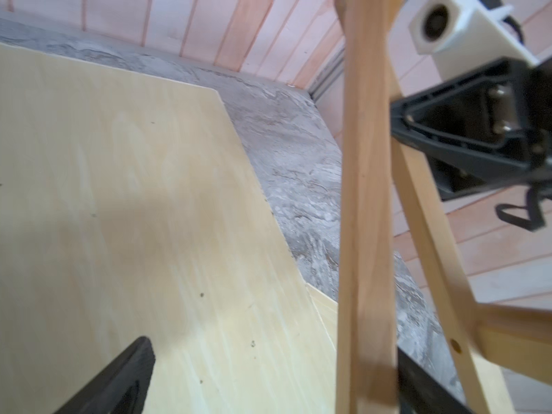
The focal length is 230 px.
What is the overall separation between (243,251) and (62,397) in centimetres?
14.3

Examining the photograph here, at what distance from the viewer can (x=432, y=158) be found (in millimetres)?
162

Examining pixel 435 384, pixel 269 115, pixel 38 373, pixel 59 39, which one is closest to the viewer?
pixel 435 384

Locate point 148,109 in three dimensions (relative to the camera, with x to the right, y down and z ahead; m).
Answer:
(-0.126, -0.089, 0.221)

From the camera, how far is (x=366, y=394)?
0.067 m

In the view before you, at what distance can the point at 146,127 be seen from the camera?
210 mm

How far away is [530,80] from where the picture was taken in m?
0.133

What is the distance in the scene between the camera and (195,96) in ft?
0.880

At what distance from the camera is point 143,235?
0.554ft

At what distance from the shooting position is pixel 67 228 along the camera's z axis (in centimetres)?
14.2

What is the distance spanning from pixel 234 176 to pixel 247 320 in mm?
136

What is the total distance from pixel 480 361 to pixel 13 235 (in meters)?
0.275

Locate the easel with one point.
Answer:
[364,215]

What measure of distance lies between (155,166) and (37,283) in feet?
0.362

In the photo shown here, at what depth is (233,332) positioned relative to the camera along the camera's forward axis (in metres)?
0.180

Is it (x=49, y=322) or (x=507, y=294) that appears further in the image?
(x=507, y=294)

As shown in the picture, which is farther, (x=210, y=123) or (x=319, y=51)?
(x=319, y=51)

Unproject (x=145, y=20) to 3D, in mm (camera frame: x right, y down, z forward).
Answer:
(-184, -245, 318)
